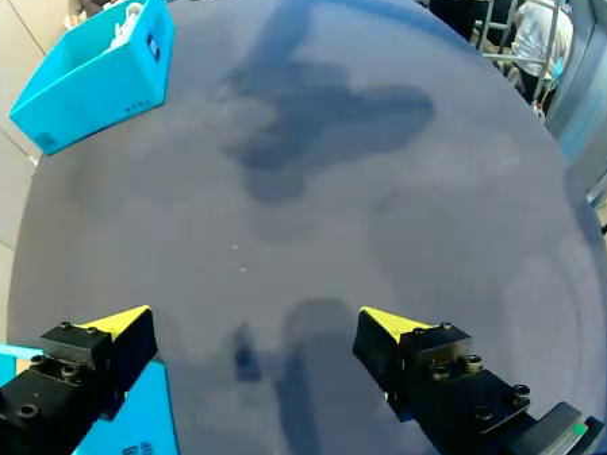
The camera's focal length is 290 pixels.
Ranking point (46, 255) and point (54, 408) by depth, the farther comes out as point (46, 255).
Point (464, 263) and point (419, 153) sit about 6 in from each other.
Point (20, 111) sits 11 in from the camera.
